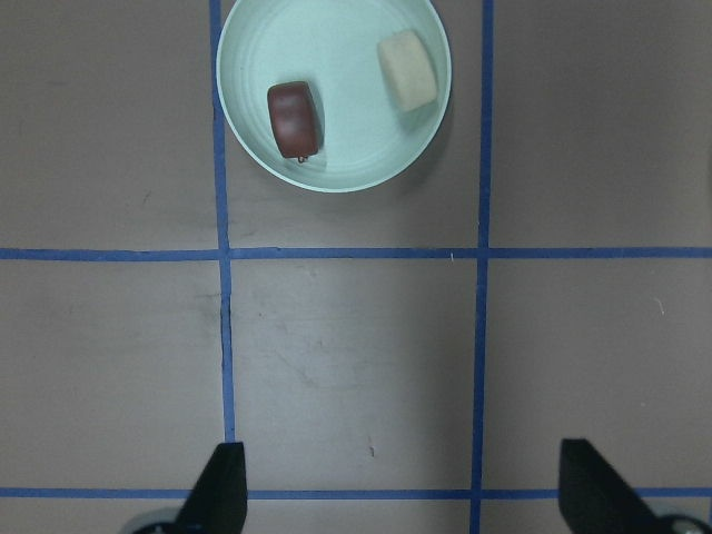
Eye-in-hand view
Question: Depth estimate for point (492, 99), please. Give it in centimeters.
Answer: 46.3 cm.

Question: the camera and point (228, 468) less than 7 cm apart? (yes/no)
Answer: No.

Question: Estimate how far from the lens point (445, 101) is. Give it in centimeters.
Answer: 43.8 cm.

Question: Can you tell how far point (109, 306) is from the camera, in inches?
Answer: 19.1 in.

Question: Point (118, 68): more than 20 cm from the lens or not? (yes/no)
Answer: Yes.

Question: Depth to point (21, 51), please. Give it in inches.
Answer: 18.0 in.

